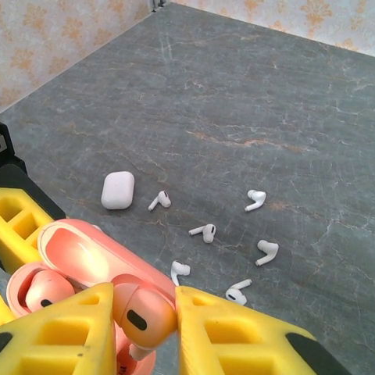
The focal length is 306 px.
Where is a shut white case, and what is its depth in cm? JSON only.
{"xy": [119, 190], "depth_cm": 42.8}
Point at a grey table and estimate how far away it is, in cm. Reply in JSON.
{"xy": [301, 102], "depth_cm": 47.9}
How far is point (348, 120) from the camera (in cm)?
44.0
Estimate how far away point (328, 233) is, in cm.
35.0
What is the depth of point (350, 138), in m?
0.421
